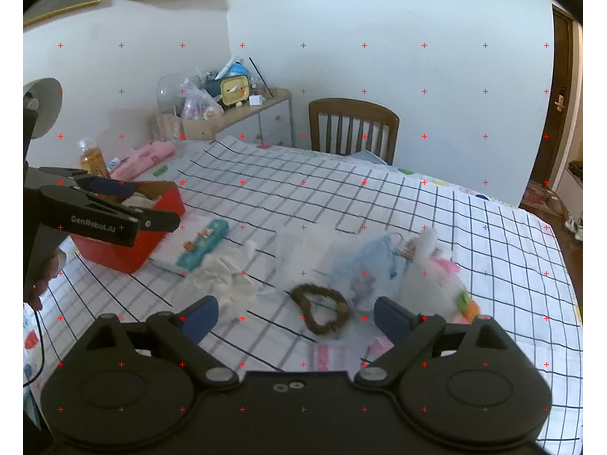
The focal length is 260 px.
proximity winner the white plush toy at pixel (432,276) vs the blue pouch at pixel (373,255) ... white plush toy
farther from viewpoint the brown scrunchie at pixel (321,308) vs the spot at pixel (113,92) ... spot at pixel (113,92)
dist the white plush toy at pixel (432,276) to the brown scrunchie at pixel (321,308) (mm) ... 137
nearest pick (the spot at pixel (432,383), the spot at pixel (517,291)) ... spot at pixel (432,383)
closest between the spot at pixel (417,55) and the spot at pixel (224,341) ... spot at pixel (224,341)
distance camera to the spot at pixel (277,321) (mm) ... 294
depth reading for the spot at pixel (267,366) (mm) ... 250
